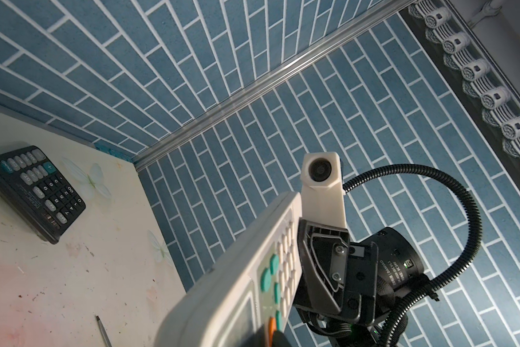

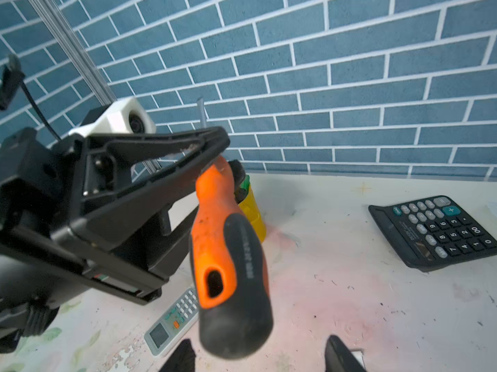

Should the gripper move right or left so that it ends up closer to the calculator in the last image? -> Right.
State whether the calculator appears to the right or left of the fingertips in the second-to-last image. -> Left.
